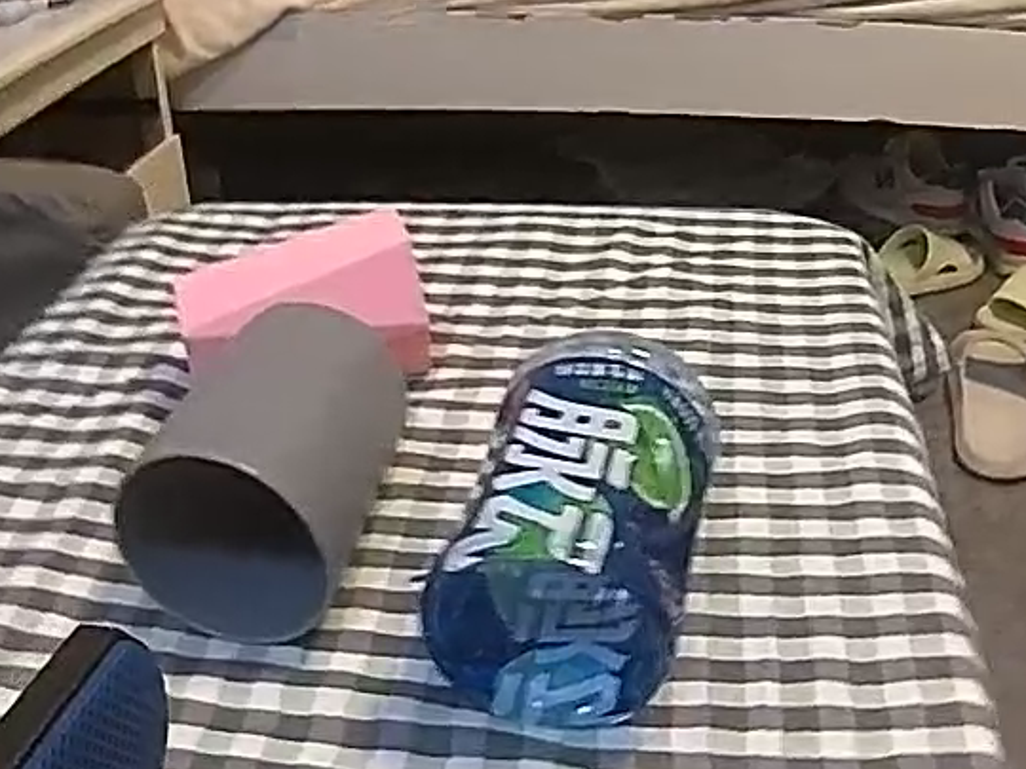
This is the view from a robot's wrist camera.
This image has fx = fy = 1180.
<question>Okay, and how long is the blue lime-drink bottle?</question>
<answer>I'd guess 11.7 cm.</answer>
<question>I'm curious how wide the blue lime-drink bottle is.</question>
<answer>6.0 cm</answer>
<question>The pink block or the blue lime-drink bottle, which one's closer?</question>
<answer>Going with the blue lime-drink bottle.</answer>
